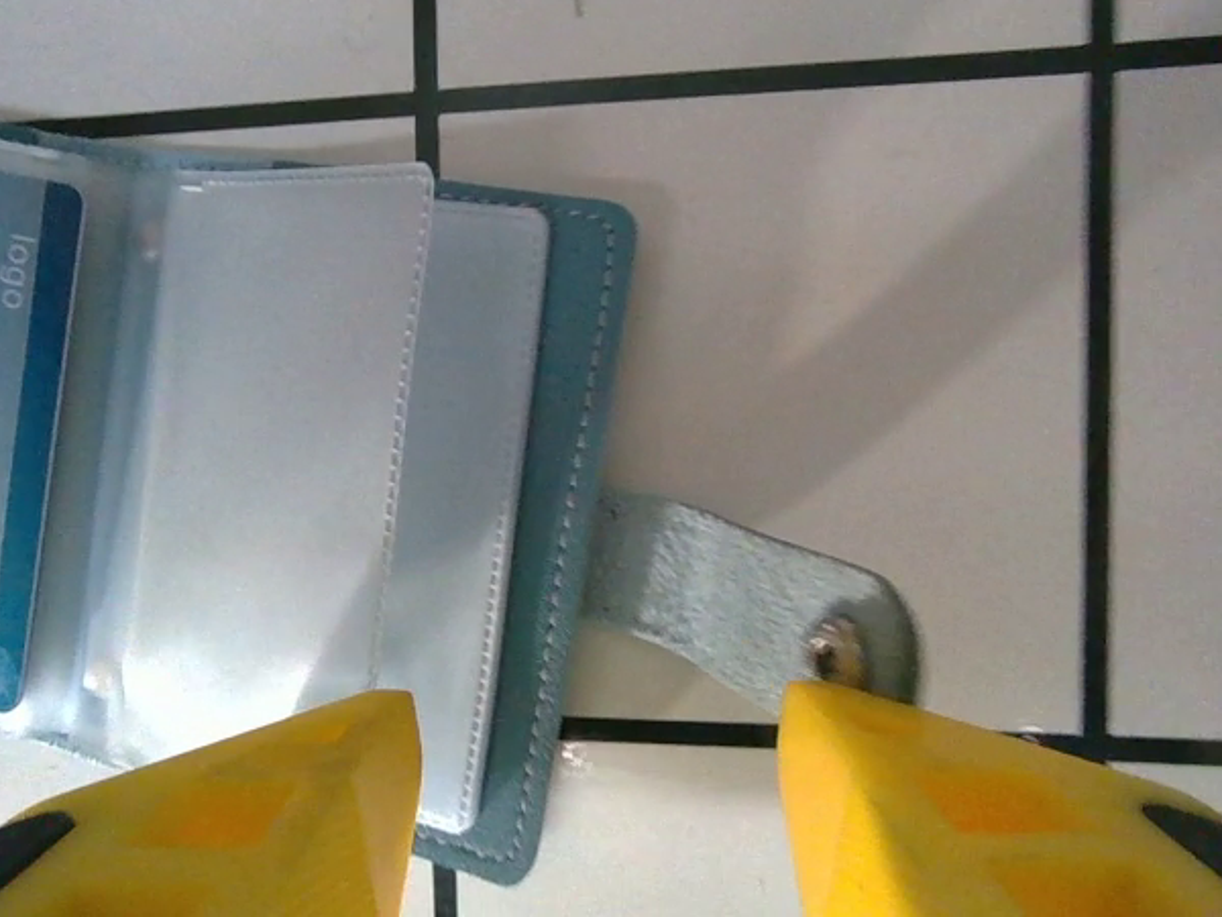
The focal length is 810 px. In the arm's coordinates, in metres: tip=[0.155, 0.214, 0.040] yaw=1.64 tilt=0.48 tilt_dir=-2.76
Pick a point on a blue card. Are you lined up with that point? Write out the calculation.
Blue card: pixel (1, 229)
Going straight down, the gripper lands at: (627, 653)
Offset right in the image ≈ -0.096 m
Offset up in the image ≈ 0.069 m
Image right, in the arm's axes = (cos(yaw), sin(yaw)) = (cos(1.64), sin(1.64)) = (-0.069, 0.998)
Image up, in the arm's axes = (-sin(yaw), cos(yaw)) = (-0.998, -0.069)
Move = offset right × image right + offset up × image up = -0.096 × (-0.069, 0.998) + 0.069 × (-0.998, -0.069) = (-0.062, -0.101) m
New position = tip + move = (0.155, 0.214) + (-0.062, -0.101) = (0.093, 0.113) m
Distance to move = √((-0.062)² + (-0.101)²) = 0.119 m
Lined up (within 0.02 m)? 0.119 ≥ 0.02, so no
